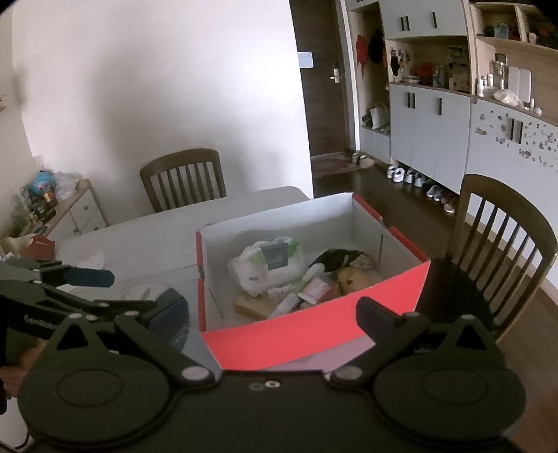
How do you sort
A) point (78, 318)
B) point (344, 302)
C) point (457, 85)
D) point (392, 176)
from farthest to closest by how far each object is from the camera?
1. point (392, 176)
2. point (457, 85)
3. point (344, 302)
4. point (78, 318)

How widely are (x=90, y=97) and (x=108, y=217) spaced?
734 mm

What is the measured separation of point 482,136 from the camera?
1.25 m

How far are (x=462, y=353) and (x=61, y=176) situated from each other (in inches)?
65.28

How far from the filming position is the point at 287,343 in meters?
0.28

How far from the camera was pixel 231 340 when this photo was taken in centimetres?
25.5

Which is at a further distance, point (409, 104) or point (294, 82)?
point (409, 104)

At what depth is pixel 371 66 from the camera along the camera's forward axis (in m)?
2.41

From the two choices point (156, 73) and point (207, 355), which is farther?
point (156, 73)

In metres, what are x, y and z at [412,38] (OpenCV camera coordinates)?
(1.213, -1.740, 1.513)

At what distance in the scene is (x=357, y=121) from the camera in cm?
282.7

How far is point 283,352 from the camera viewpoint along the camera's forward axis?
291 millimetres

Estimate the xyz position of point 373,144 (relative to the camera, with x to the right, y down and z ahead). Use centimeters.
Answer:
(116.0, -108.5, 272.7)

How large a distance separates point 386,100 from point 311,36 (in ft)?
3.84

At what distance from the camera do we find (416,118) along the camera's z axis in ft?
6.13

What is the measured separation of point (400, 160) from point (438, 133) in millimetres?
651

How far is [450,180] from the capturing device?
1.73 m
